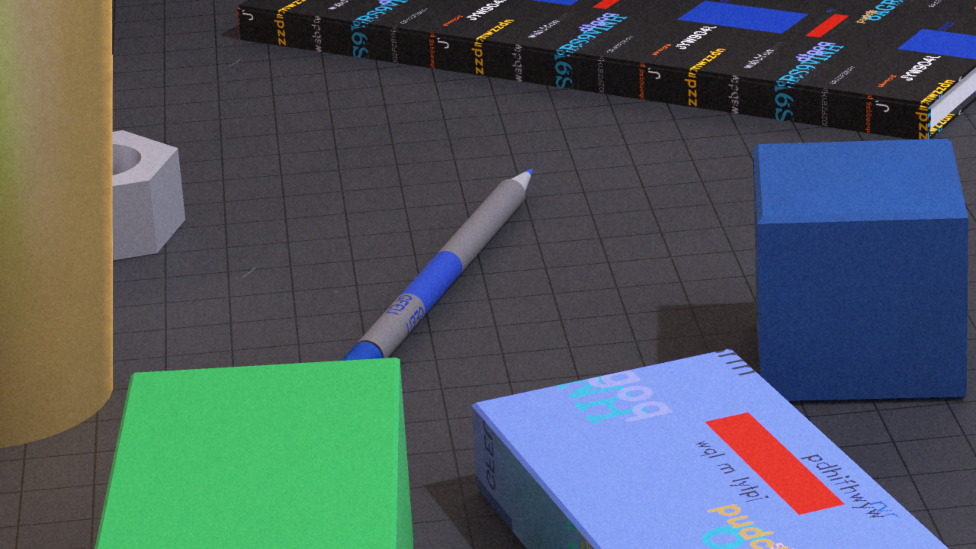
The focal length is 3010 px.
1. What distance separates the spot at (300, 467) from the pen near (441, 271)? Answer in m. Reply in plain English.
The Euclidean distance from the spot at (300, 467) to the pen near (441, 271) measures 0.177 metres.
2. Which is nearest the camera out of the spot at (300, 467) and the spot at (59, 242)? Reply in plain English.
Comparing how far the spot at (300, 467) and the spot at (59, 242) are from the camera, the nearer is the spot at (300, 467).
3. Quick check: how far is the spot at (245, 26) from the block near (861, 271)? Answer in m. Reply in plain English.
The segment joining the spot at (245, 26) and the block near (861, 271) has a length of 0.312 metres.
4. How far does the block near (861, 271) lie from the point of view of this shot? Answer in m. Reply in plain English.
In camera coordinates, the block near (861, 271) has a depth of 0.656 metres.
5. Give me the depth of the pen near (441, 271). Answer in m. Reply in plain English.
Seen from the camera, the pen near (441, 271) lies at a depth of 0.732 metres.
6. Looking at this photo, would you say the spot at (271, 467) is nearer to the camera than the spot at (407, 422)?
yes
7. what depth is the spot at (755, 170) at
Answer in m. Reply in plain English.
The estimated depth of the spot at (755, 170) from the camera is 0.681 metres.
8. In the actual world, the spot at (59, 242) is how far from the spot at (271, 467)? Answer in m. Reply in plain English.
The Euclidean distance from the spot at (59, 242) to the spot at (271, 467) measures 0.118 metres.
